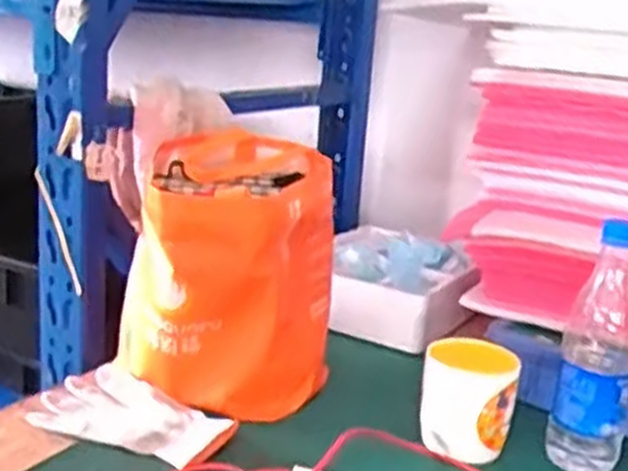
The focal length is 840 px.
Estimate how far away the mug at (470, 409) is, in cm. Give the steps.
Edge pixels: (471, 338), (471, 464)
True size ≈ 11.4 cm
Size in the image = 464 − 338 = 126 px
Distance = focal length × true size ÷ size in the image = 840 × 11.4 ÷ 126 = 76.0 cm
